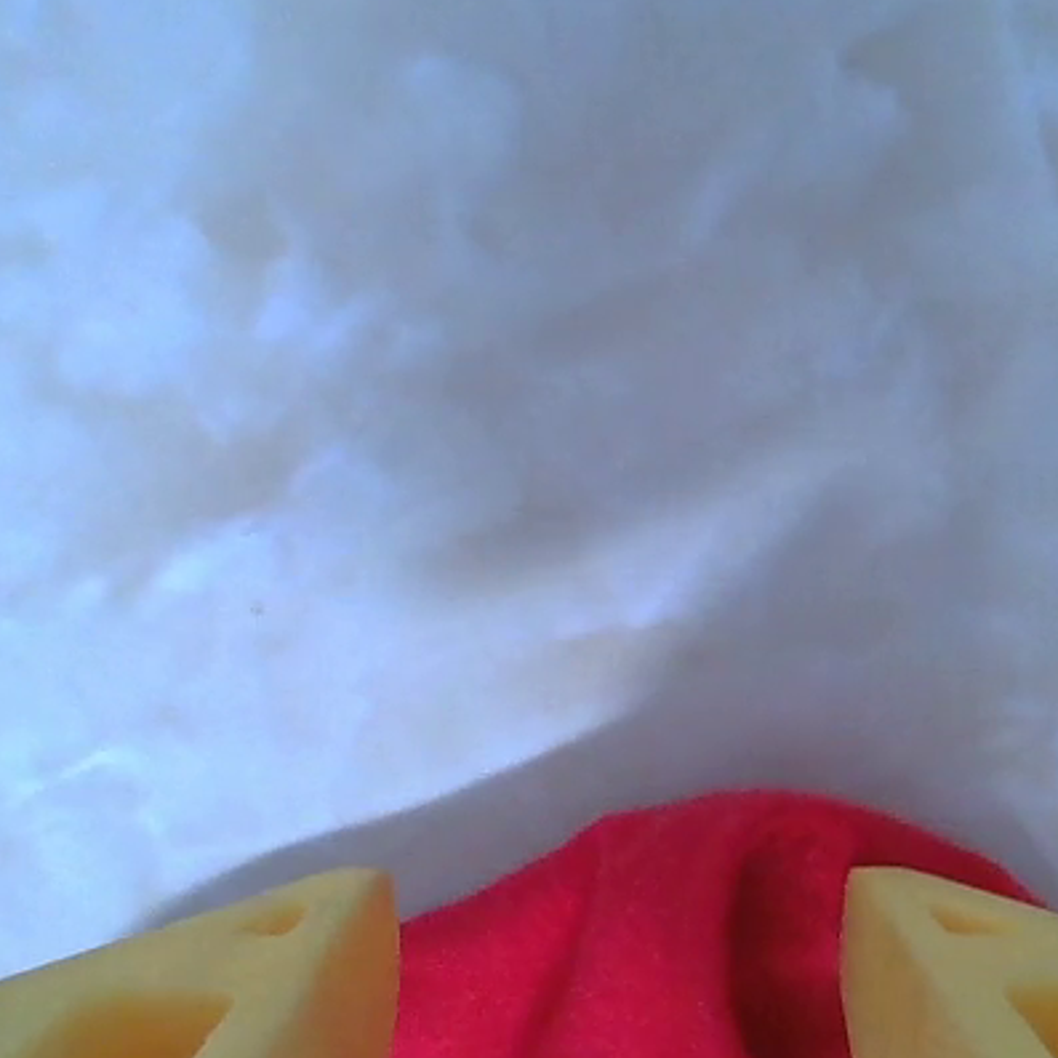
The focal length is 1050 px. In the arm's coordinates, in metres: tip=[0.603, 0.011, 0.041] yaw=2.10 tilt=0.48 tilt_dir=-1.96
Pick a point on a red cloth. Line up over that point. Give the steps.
Red cloth: pixel (632, 992)
Spot straight below the gripper: (673, 843)
Gap right in the image ≈ -0.004 m
Gap up in the image ≈ -0.016 m
Image right, in the arm's axes = (cos(yaw), sin(yaw)) = (cos(2.10), sin(2.10)) = (-0.505, 0.863)
Image up, in the arm's axes = (-sin(yaw), cos(yaw)) = (-0.863, -0.505)
Move = gap right × image right + gap up × image up = -0.004 × (-0.505, 0.863) + (-0.016) × (-0.863, -0.505) = (0.016, 0.005) m
Goal = tip + move = (0.603, 0.011) + (0.016, 0.005) = (0.619, 0.016) m
Length of the move = √(0.016² + 0.005²) = 0.017 m
Lined up before the move (within 0.02 m)? 0.017 < 0.02, so yes
